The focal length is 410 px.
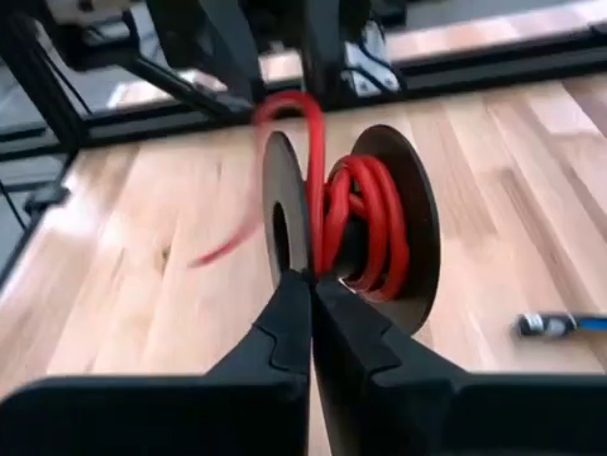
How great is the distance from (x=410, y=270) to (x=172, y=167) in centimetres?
43.7

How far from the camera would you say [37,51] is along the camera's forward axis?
46.8cm

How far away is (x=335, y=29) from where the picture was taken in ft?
0.406

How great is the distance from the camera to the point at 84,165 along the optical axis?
536 millimetres

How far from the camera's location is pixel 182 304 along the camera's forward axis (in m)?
0.362

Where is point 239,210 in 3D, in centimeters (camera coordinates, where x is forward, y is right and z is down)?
(43.4, -6.9, -1.8)

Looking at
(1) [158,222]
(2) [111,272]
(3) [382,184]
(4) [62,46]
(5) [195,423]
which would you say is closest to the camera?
(5) [195,423]

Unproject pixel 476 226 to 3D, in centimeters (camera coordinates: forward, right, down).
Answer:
(37.8, 15.2, -0.2)

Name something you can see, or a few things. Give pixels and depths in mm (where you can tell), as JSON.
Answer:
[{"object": "black spool", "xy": [350, 228], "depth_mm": 121}, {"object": "flange", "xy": [295, 190]}]

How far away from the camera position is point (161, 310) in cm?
36.1

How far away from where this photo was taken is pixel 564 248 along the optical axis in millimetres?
350

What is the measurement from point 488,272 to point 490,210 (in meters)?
0.070

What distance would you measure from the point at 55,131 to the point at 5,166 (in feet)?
0.362

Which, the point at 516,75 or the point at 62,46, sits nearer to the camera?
the point at 62,46

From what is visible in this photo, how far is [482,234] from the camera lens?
371 millimetres

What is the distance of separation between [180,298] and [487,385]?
1.182 ft

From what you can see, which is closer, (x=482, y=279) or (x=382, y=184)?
(x=382, y=184)

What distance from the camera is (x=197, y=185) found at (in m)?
0.472
